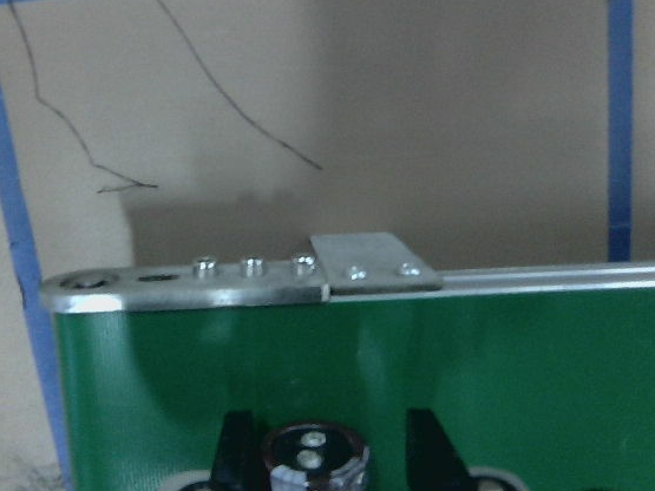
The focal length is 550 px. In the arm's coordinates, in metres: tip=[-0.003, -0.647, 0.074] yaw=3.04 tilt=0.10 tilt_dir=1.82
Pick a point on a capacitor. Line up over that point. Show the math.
Capacitor: pixel (314, 460)
Where the gripper would land: (327, 441)
Gap right in the picture ≈ -0.005 m
Gap up in the picture ≈ 0.004 m
Picture right, in the arm's axes = (cos(yaw), sin(yaw)) = (cos(3.04), sin(3.04)) = (-0.995, 0.101)
Picture up, in the arm's axes = (-sin(yaw), cos(yaw)) = (-0.101, -0.995)
Move = gap right × picture right + gap up × picture up = -0.005 × (-0.995, 0.101) + 0.004 × (-0.101, -0.995) = (0.005, -0.004) m
New position = tip + move = (-0.003, -0.647) + (0.005, -0.004) = (0.002, -0.651) m
Length of the move = √(0.005² + (-0.004)²) = 0.006 m
Already lined up (within 0.02 m)? 0.006 < 0.02, so yes
